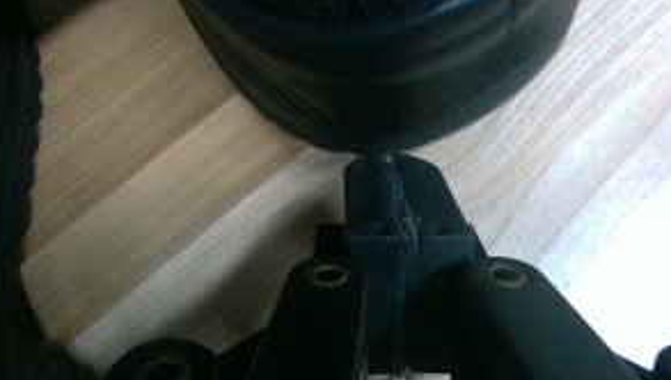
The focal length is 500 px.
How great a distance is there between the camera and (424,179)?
0.310ft

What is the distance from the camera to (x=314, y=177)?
0.426 feet

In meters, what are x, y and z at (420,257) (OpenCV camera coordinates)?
(0.013, 0.011, 0.078)

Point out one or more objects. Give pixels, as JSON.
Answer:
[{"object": "black shoe", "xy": [372, 33]}]

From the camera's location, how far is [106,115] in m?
0.137

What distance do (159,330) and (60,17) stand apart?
9.9 centimetres

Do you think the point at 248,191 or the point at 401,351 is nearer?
the point at 401,351

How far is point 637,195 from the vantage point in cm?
12.0

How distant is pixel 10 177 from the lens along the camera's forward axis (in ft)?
0.425

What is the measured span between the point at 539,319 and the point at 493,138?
0.073 m

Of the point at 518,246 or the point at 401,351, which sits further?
the point at 518,246

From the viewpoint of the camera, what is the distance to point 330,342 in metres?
0.060

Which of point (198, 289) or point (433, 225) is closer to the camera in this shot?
point (433, 225)

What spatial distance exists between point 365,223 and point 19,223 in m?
0.100

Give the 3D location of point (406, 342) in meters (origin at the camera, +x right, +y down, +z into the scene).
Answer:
(0.012, 0.025, 0.082)

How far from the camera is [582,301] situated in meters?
0.116

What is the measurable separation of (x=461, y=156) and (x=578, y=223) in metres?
0.032

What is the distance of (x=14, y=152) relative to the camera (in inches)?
5.19
